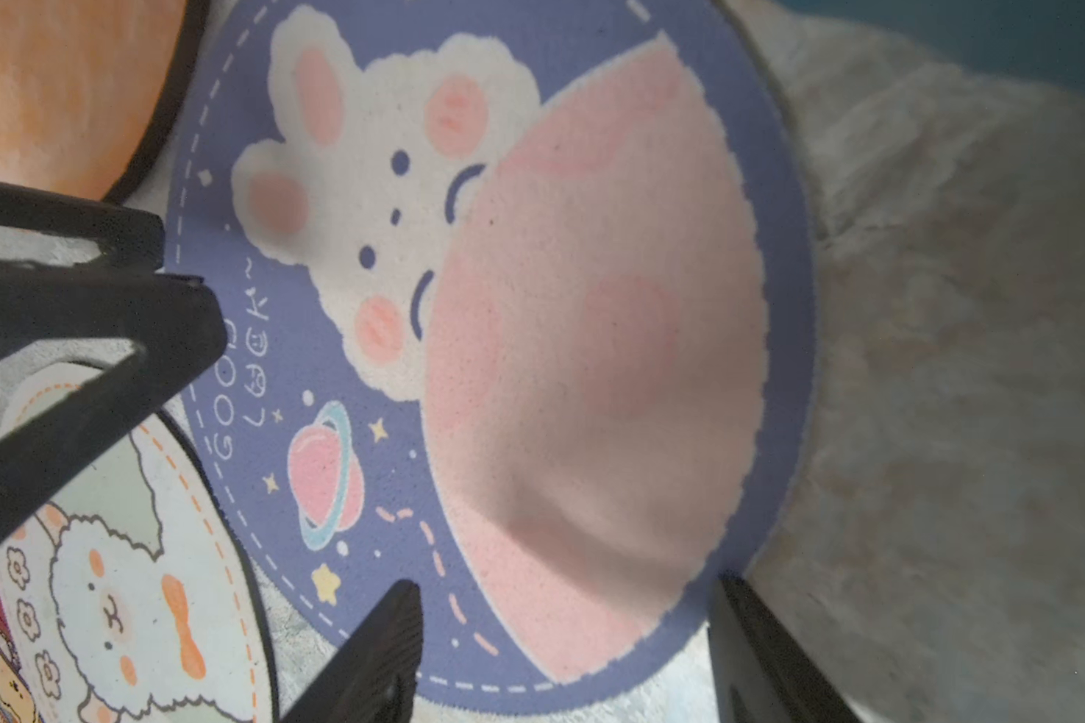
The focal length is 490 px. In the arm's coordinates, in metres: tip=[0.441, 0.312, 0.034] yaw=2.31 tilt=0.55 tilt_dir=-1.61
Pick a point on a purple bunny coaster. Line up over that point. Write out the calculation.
Purple bunny coaster: pixel (491, 234)
Where the gripper would land: (599, 550)
Offset right in the picture: about -0.026 m
Offset up in the picture: about 0.065 m
Picture right, in the arm's axes = (cos(yaw), sin(yaw)) = (cos(2.31), sin(2.31)) = (-0.674, 0.739)
Picture up, in the arm's axes = (-sin(yaw), cos(yaw)) = (-0.739, -0.674)
Move = offset right * picture right + offset up * picture up = -0.026 * (-0.674, 0.739) + 0.065 * (-0.739, -0.674) = (-0.031, -0.063) m
Target = tip + move = (0.441, 0.312) + (-0.031, -0.063) = (0.410, 0.249) m
Length of the move = sqrt((-0.031)^2 + (-0.063)^2) = 0.070 m
Lined up before the move (within 0.02 m)? 0.070 >= 0.02, so no
